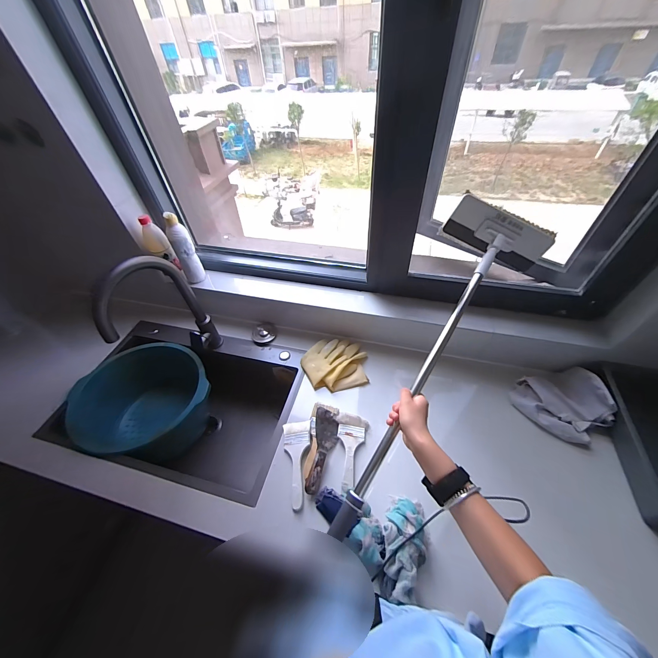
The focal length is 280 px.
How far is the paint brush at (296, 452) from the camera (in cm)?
69.2
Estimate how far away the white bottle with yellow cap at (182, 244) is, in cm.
90.2
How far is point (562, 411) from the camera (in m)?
0.69
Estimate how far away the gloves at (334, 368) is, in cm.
87.2
